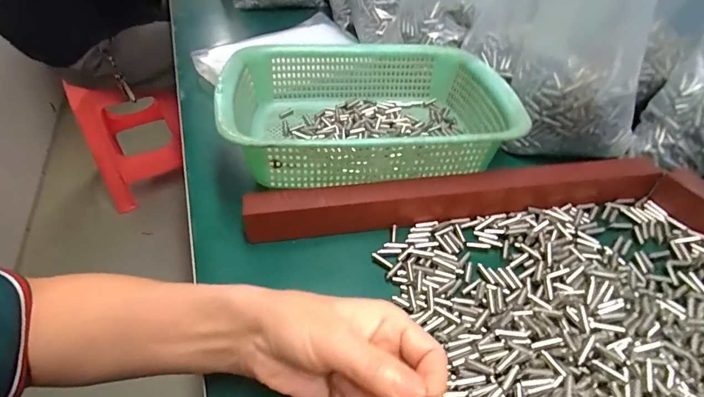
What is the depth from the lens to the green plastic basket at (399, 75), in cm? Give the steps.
Edge pixels: (214, 116), (529, 116)
Real size parallel to the image plane ≈ 34.9 cm
Size in pixels = 529 - 214 = 315 px
Focal length ≈ 390 px
Depth = focal length * real size / size in pixels = 390 * 34.9 / 315 = 43.2 cm
